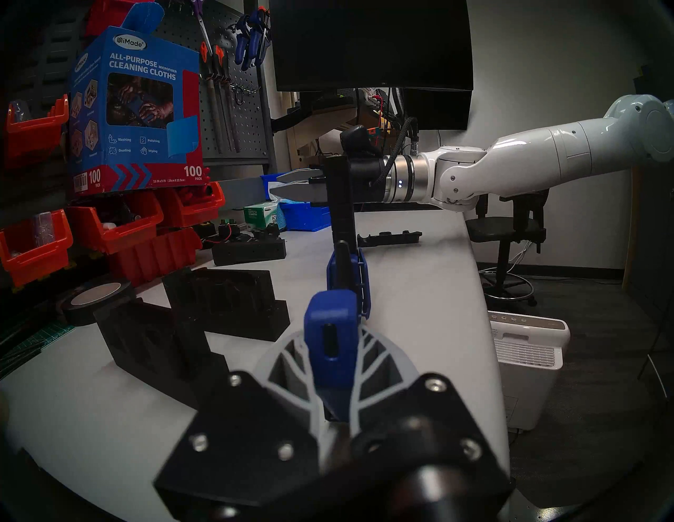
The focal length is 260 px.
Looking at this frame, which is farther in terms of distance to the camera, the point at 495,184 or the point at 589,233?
the point at 589,233

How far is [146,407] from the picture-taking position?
6.27 inches

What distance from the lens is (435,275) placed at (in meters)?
0.340

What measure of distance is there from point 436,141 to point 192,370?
2480 mm

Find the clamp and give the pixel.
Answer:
(332, 339)

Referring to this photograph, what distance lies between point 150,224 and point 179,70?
0.831 ft

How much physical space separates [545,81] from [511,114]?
1.385 feet

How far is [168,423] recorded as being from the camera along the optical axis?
5.79 inches

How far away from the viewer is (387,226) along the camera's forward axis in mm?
638

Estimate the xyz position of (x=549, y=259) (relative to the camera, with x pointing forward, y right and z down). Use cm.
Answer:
(206.2, 190.3, -3.1)

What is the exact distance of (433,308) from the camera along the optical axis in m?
0.259

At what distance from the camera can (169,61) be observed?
12.80 inches

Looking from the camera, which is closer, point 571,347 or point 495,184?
point 495,184

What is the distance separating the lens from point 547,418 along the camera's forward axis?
2.803 ft

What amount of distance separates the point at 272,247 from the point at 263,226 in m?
0.261

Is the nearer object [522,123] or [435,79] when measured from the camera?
[435,79]

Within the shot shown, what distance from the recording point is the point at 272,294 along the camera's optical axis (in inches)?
9.73

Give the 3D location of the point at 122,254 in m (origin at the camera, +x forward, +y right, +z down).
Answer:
(0.373, -0.349, -0.013)
